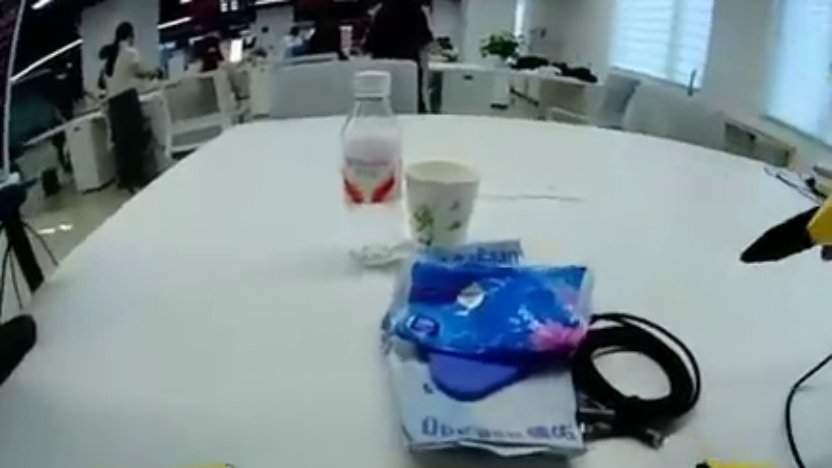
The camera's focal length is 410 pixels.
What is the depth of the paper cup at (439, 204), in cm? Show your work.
Real size: about 6.0 cm
Edges: (408, 204), (473, 204)
Size in pixels = 473 - 408 = 65 px
Distance from the camera = focal length * real size / size in pixels = 410 * 6.0 / 65 = 37.8 cm
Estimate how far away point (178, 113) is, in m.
1.899
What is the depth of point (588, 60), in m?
4.215
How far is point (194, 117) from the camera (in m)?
1.952
